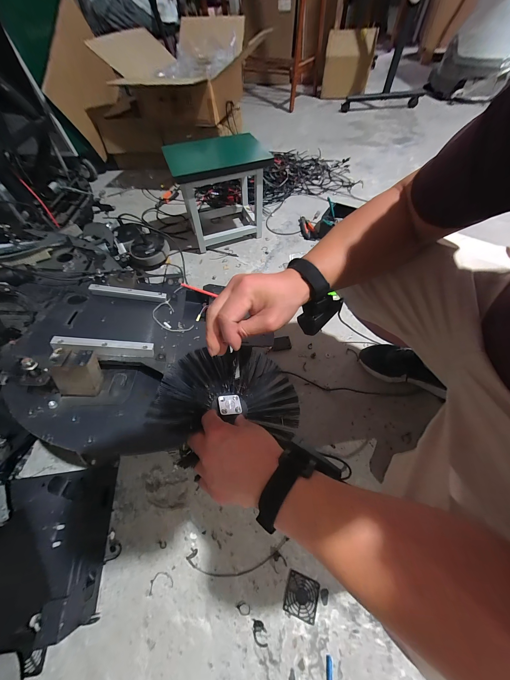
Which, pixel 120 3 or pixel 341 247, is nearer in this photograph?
pixel 341 247

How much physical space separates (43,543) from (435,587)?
0.631 m

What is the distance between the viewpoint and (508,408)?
0.893 feet

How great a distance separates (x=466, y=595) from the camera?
0.153 metres

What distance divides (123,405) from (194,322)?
25.9 centimetres

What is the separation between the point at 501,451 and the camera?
0.250 metres

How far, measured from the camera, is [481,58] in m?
1.601

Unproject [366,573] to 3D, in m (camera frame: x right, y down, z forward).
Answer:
(0.085, 0.177, 0.173)

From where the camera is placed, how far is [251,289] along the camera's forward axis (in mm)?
259

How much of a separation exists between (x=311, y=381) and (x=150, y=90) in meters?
1.362

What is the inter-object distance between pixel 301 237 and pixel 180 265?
0.537m

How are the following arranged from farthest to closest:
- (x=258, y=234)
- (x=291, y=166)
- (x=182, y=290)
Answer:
(x=291, y=166) > (x=258, y=234) > (x=182, y=290)

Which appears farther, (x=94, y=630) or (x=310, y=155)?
(x=310, y=155)

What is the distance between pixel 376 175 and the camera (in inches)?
49.85

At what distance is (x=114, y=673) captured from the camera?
1.352 ft

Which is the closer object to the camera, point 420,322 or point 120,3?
point 420,322

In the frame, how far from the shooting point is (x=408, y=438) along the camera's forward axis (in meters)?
0.586

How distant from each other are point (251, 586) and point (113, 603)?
0.907 ft

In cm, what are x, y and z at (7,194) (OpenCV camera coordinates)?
(-91.0, -53.5, 84.2)

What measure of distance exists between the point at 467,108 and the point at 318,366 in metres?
2.407

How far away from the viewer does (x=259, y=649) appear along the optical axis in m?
0.419

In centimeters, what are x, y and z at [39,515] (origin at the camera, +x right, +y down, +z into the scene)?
(-42.9, 34.9, 45.5)

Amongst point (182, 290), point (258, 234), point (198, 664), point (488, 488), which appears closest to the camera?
point (488, 488)
